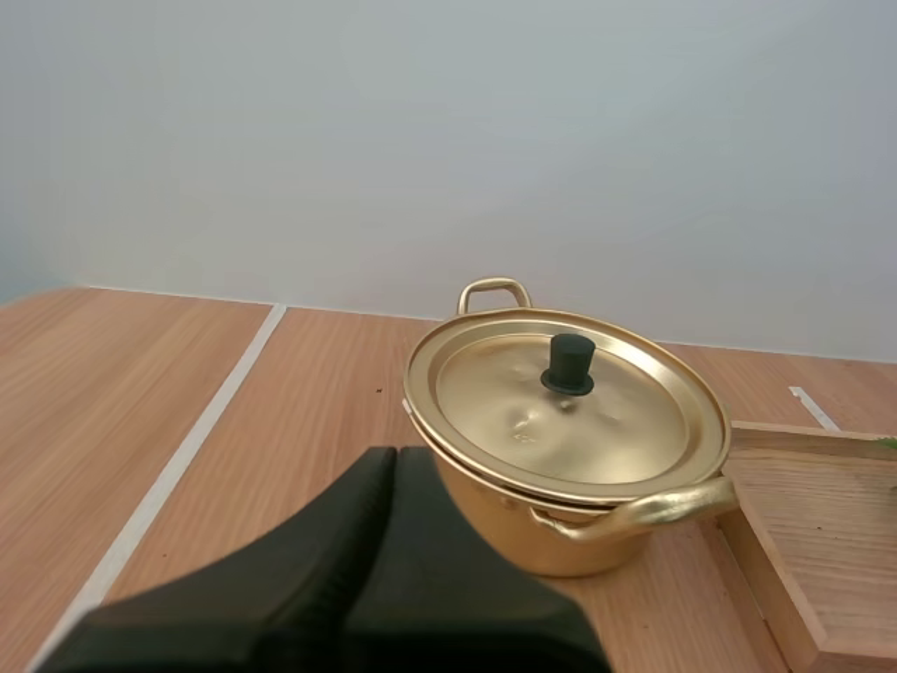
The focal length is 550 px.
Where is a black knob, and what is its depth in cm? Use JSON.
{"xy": [565, 377], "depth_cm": 27.8}
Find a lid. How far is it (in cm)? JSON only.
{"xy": [558, 405], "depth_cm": 27.0}
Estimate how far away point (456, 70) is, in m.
0.40
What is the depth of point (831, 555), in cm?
28.8
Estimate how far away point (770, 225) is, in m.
0.45
